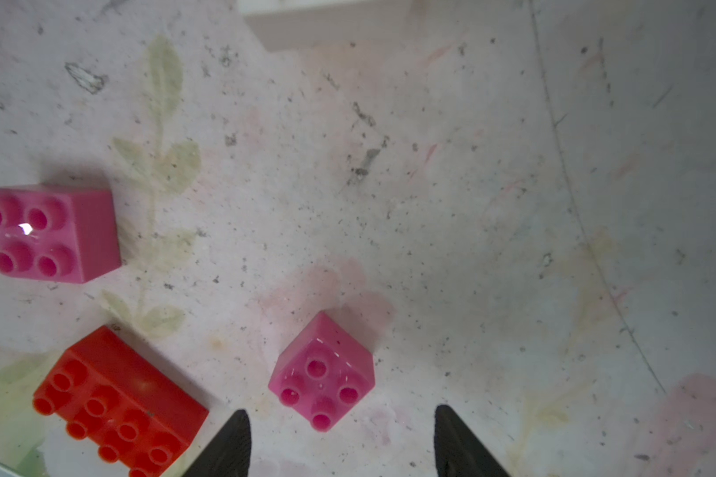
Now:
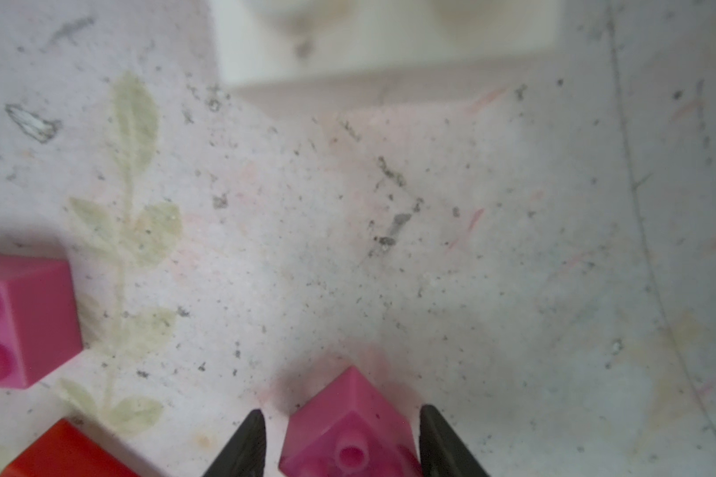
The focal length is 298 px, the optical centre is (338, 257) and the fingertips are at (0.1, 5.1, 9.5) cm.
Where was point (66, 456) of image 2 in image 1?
[109, 350]
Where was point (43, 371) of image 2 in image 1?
[94, 274]
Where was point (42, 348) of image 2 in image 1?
[94, 256]
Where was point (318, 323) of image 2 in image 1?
[308, 241]
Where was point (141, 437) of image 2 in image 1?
[167, 341]
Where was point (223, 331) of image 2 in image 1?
[233, 249]
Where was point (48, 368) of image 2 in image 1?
[98, 272]
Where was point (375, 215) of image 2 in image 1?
[352, 150]
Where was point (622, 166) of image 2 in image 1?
[544, 108]
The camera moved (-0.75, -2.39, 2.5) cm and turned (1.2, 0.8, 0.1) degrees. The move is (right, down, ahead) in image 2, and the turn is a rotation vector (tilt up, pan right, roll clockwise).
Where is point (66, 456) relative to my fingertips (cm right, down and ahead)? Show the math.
Match in image 1: (109, 350)
Lens distortion: small
With the camera's turn undone = (109, 350) rotated by (-1.2, -0.8, -0.1) degrees = (101, 358)
Shift in y = 358 − 456 = -98 px
Pixels from centre = 358 − 257 = 101 px
Depth = (focal length × move down − pixels from centre × move ahead) ÷ shift = (298 × (-2.39) − 101 × 2.5) ÷ (-98) = (-712.22 − 252.5) ÷ (-98) = -964.72 ÷ (-98) = 9.8 cm
Right of the camera ≈ -9.0 cm
Down from the camera ≈ 6.2 cm
From the fingertips = (right, down, depth) − fingertips = (-9.0, 6.2, 9.8) − (0.1, 5.1, 9.5) = (-9.1, 1.1, 0.3) cm
Would closing now pinch that exact spot? no
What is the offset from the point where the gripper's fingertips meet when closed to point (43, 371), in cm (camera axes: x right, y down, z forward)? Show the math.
Match in image 1: (94, 274)
Lens distortion: small
With the camera's turn undone = (94, 274) rotated by (-1.2, -0.8, -0.1) degrees = (87, 281)
Shift in y = 281 − 371 = -90 px
Pixels from centre = 281 − 257 = 24 px
Depth = (focal length × move down − pixels from centre × move ahead) ÷ shift = (298 × (-2.39) − 24 × 2.5) ÷ (-90) = (-712.22 − 60) ÷ (-90) = -772.22 ÷ (-90) = 8.6 cm
Right of the camera ≈ -8.6 cm
Down from the camera ≈ 3.1 cm
From the fingertips = (right, down, depth) − fingertips = (-8.6, 3.1, 8.6) − (0.1, 5.1, 9.5) = (-8.7, -2.0, -0.9) cm
Would closing now pinch that exact spot? no
